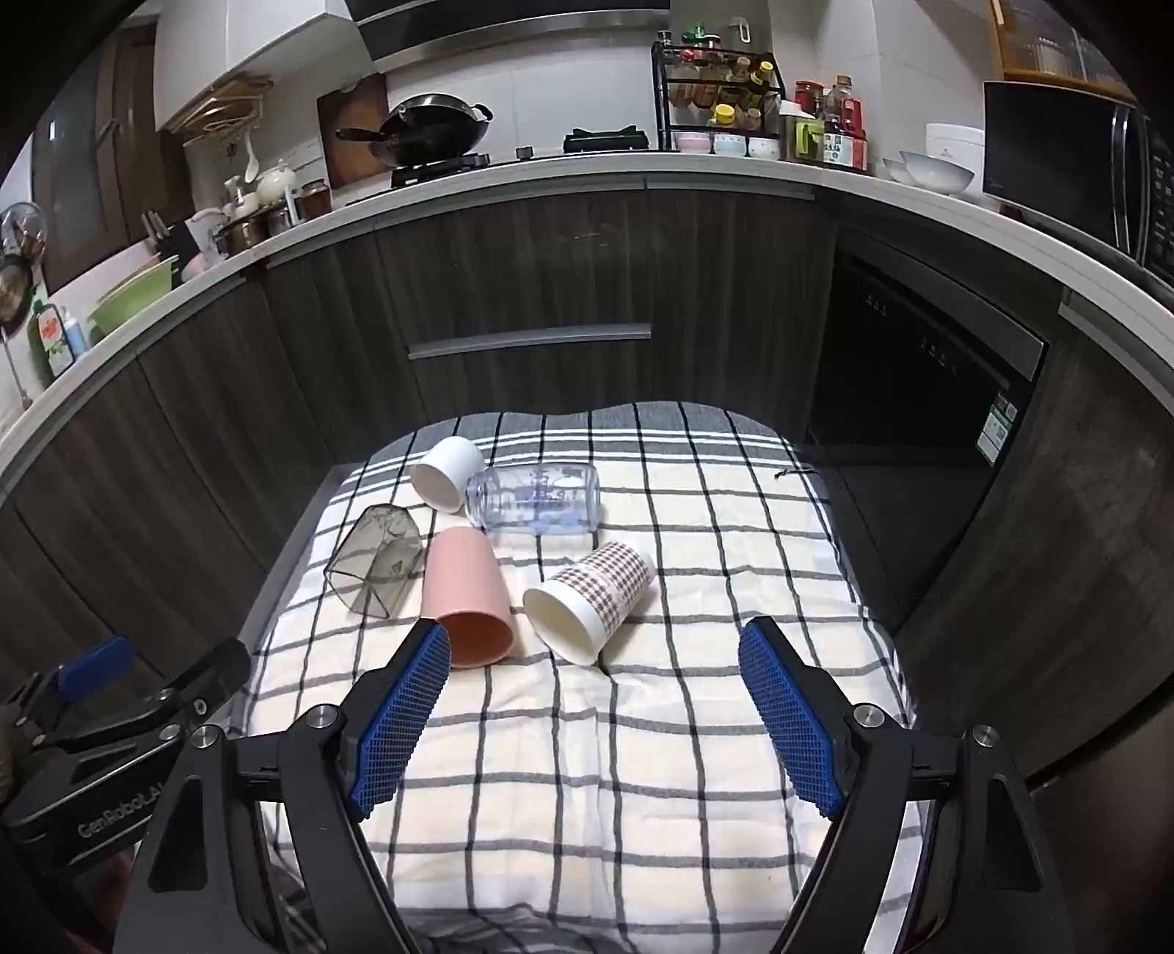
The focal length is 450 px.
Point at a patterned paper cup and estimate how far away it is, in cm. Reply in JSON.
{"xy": [577, 610], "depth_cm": 30.4}
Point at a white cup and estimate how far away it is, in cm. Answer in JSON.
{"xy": [446, 468], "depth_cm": 44.8}
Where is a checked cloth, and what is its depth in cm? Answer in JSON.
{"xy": [617, 803], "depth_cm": 25.8}
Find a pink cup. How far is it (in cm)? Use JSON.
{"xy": [467, 597], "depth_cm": 31.7}
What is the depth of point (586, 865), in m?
0.225
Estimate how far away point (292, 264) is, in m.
0.820
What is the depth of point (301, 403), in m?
1.090
